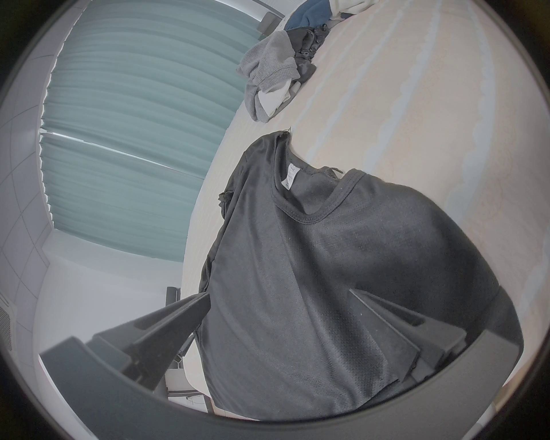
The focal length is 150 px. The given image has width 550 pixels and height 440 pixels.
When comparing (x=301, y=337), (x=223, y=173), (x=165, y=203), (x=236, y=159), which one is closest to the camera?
(x=301, y=337)

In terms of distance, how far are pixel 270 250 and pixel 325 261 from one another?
3.14 inches

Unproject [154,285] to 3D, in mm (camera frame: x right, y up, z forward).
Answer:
(-1853, -1008, 1782)

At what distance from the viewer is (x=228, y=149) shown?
63.7 cm

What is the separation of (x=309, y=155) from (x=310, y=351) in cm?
20.3

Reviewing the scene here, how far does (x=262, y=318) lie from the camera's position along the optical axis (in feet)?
0.528

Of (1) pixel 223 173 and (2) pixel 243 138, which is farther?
(1) pixel 223 173

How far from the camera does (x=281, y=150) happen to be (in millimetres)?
210

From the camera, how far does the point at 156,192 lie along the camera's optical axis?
1.415m

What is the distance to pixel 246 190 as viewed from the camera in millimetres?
268

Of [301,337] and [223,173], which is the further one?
[223,173]

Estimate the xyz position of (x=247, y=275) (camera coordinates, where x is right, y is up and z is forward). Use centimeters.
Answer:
(-4.0, -8.2, 21.1)

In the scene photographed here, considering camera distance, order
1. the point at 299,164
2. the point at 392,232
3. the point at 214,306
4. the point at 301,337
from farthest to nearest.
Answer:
1. the point at 214,306
2. the point at 299,164
3. the point at 301,337
4. the point at 392,232

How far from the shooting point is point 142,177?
1.242 meters

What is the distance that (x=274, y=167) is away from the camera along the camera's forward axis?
207 millimetres

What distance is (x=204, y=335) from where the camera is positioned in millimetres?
313

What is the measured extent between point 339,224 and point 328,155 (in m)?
0.076

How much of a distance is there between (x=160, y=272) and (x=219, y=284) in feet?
8.118

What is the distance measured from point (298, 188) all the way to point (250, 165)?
5.79 inches

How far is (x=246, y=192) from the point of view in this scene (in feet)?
0.880

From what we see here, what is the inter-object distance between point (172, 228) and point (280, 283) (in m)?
2.172

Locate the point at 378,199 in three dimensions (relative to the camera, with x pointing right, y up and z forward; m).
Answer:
(0.075, 0.015, 0.092)
